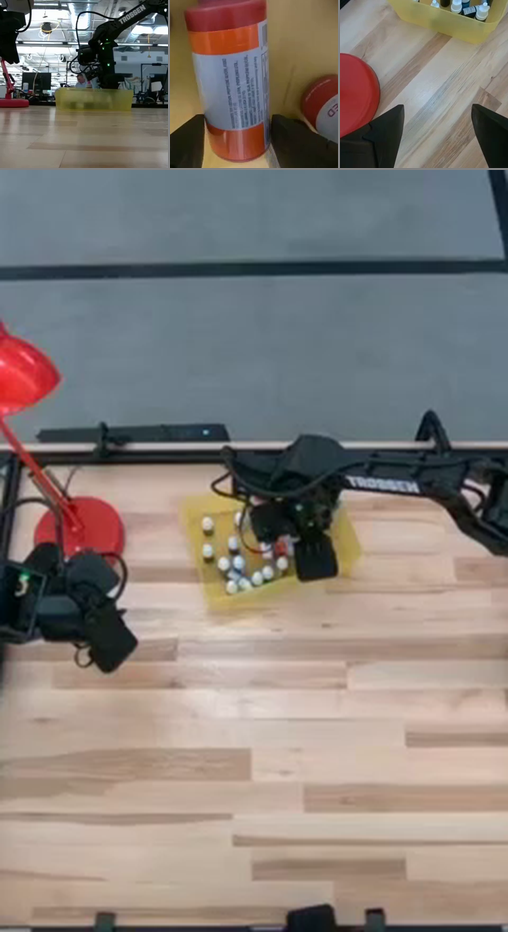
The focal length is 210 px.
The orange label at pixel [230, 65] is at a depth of 0.08 metres.
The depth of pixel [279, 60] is 0.11 metres.
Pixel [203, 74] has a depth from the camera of 0.08 metres.
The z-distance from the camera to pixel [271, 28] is 0.10 metres.
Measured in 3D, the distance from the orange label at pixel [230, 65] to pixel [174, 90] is 0.04 metres.
